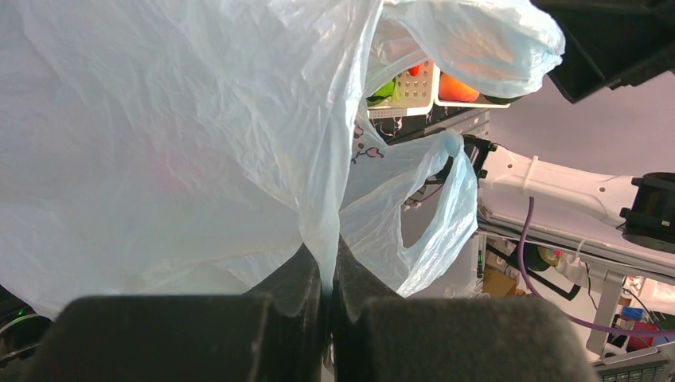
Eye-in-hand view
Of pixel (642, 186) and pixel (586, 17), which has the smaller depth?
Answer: Pixel (586, 17)
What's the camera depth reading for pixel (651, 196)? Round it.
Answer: 0.43 m
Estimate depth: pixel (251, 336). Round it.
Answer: 0.03 m
